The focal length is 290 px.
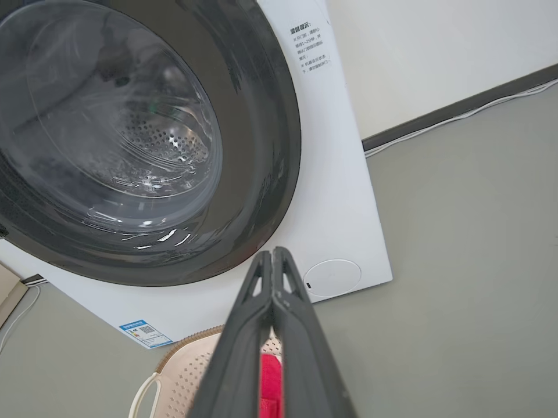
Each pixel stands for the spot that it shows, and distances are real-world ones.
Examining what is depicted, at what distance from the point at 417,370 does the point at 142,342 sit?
58.4 centimetres

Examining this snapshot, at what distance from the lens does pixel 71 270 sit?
0.456 m

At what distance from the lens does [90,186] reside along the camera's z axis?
42.2 centimetres

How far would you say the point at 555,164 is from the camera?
602mm

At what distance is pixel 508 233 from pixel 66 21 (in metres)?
0.748

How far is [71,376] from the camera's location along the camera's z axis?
0.762 m

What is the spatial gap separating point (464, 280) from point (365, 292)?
0.569ft

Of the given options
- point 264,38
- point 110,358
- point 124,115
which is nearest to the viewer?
point 264,38

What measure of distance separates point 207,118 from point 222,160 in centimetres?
5.3

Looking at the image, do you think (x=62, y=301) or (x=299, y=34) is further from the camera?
(x=62, y=301)

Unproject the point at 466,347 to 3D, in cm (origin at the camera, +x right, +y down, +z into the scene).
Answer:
(28.7, 21.2, 43.8)

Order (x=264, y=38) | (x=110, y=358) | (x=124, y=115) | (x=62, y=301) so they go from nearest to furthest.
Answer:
(x=264, y=38), (x=124, y=115), (x=110, y=358), (x=62, y=301)

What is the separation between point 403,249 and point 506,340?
0.755 feet

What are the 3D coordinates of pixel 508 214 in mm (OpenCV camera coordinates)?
(458, 11, 574)

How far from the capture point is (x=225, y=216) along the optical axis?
1.300 ft

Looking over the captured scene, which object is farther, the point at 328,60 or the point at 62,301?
the point at 62,301

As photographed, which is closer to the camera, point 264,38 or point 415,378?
point 264,38

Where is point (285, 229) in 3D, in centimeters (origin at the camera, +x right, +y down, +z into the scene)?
(1.0, 3.2, 45.1)

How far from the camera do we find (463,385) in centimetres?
40.6

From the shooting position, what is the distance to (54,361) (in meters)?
0.835

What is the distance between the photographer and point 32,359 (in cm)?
89.0

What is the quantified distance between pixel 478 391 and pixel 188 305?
0.496 meters

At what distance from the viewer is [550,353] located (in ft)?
1.272
